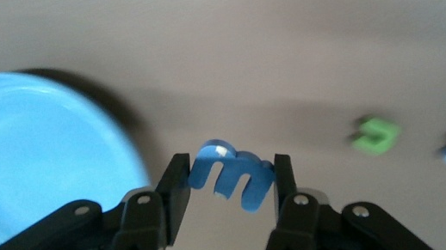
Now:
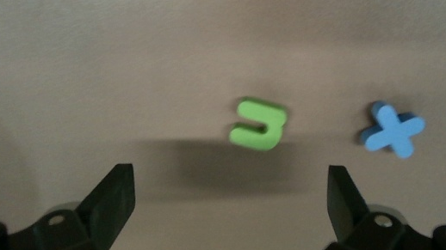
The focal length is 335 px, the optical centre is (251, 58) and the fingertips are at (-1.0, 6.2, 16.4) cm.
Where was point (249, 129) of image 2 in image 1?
[366, 140]
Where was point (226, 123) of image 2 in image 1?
[350, 133]
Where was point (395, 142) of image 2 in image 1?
out of view
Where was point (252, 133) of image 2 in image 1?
[367, 143]
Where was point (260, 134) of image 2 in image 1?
[373, 144]
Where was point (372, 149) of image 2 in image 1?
out of view
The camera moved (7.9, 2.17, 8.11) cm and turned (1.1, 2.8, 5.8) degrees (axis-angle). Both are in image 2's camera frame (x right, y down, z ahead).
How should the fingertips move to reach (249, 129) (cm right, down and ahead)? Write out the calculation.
In image 1: (366, 140)
Lens distortion: small
Corrected for the turn = (366, 140) rotated by (-1.1, -2.8, -5.8) degrees = (356, 134)
Parallax in x = 356 − 249 = 107 px
Pixels from centre = 356 − 251 = 105 px
Depth = (focal length × move right − pixels from centre × move ahead) / parallax = (335 × 7.9 − 105 × 8.11) / 107 = (2646.5 − 851.55) / 107 = 1794.95 / 107 = 16.8 cm
Right of the camera = (x − centre x) × depth / focal length = (249 − 251) × 16.8 / 335 = -0.1 cm
Down from the camera = (y − centre y) × depth / focal length = (129 − 58) × 16.8 / 335 = 3.6 cm
From the fingertips = (right, down, depth) − fingertips = (-0.1, 3.6, 16.8) − (-1.0, 6.2, 16.4) = (0.9, -2.6, 0.4) cm
Between the fingers? no
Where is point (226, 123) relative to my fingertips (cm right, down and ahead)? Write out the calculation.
In image 1: (350, 133)
Lens distortion: small
Corrected for the turn = (350, 133) rotated by (-1.1, -2.8, -5.8) degrees = (340, 129)
Parallax in x = 340 − 226 = 114 px
Pixels from centre = 340 − 251 = 89 px
Depth = (focal length × move right − pixels from centre × move ahead) / parallax = (335 × 7.9 − 89 × 8.11) / 114 = (2646.5 − 721.79) / 114 = 1924.71 / 114 = 16.9 cm
Right of the camera = (x − centre x) × depth / focal length = (226 − 251) × 16.9 / 335 = -1.3 cm
Down from the camera = (y − centre y) × depth / focal length = (123 − 58) × 16.9 / 335 = 3.3 cm
From the fingertips = (right, down, depth) − fingertips = (-1.3, 3.3, 16.9) − (-1.0, 6.2, 16.4) = (-0.3, -2.9, 0.5) cm
Between the fingers? no
